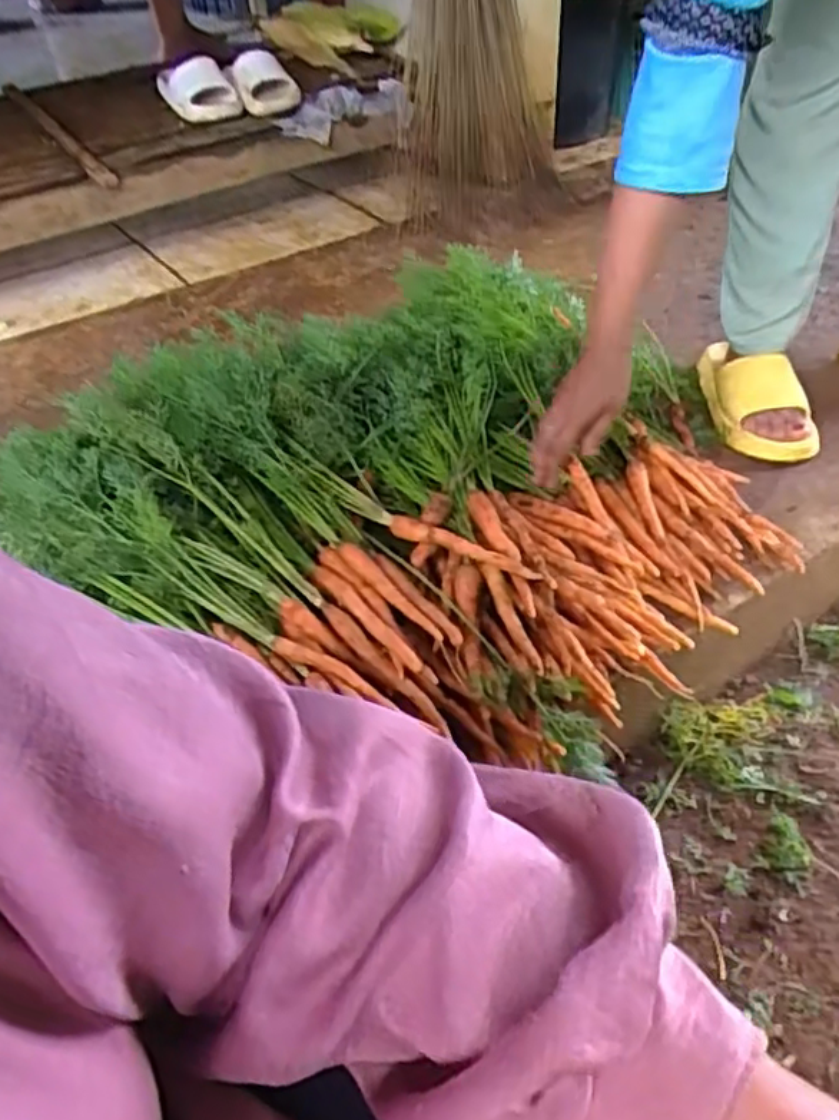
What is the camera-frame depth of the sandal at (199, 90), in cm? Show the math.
Opposite edges: (185, 59), (213, 123)
Physical size across the line of sight ≈ 12.5 cm
Apparent size = √((213 − 185)² + (123 − 59)²) = 70 px
Focal length ≈ 840 px
Distance from the camera = focal length × physical size / apparent size = 840 × 12.5 / 70 = 150.0 cm
